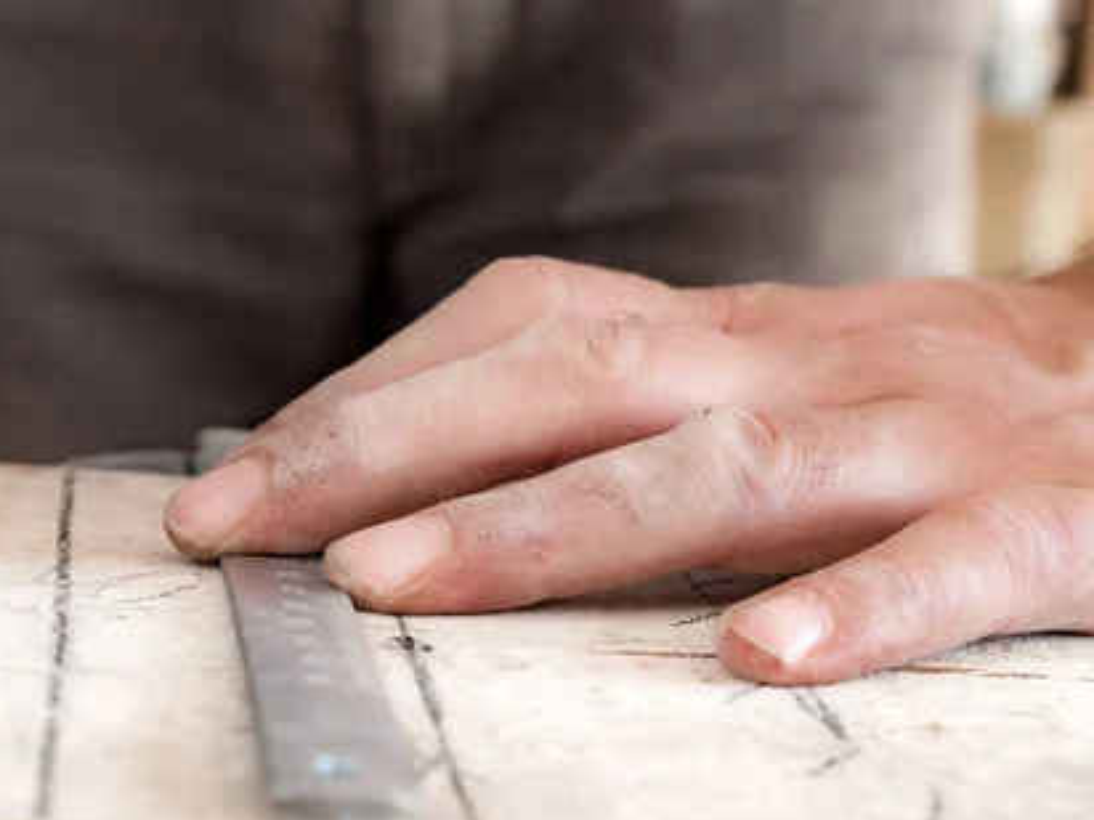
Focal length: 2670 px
Not the length, the width: how wide is the metal ruler at [306, 678] in mm?
Roughly 18 millimeters.

What distance is the metal ruler at [306, 678] from the camera at in mm?
Roughly 376 millimeters.

